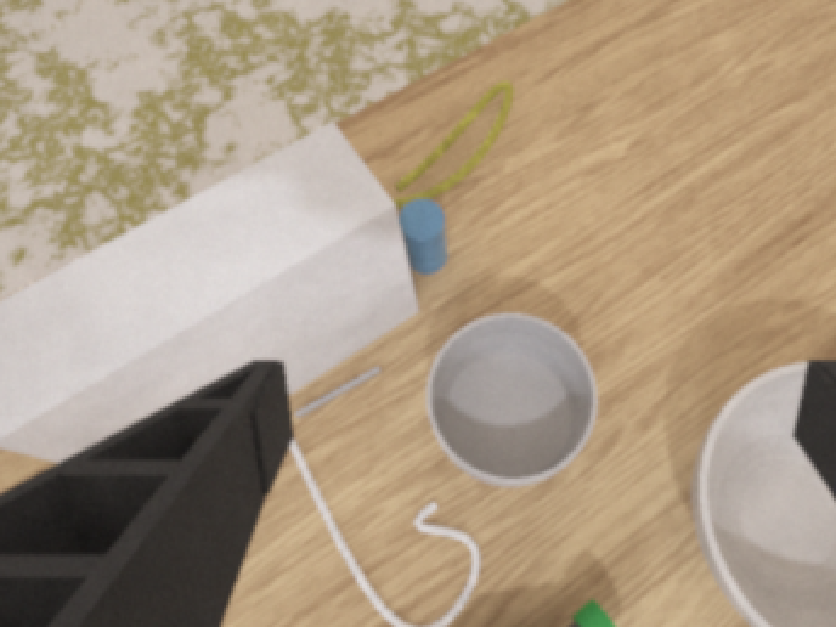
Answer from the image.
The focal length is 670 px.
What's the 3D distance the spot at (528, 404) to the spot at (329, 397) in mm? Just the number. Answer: 120
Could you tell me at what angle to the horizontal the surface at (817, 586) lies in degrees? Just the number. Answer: 40
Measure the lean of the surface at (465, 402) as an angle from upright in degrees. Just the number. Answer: 90
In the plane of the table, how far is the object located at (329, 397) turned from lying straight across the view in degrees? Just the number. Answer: 29
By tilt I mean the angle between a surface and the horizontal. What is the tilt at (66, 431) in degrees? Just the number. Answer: 90
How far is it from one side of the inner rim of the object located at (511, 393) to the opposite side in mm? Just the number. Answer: 86
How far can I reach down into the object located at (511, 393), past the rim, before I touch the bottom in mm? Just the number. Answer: 49
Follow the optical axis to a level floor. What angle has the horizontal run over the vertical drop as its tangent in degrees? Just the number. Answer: 21
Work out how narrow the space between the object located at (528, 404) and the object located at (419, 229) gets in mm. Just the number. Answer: 58
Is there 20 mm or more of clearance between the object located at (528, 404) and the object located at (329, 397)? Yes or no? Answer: yes
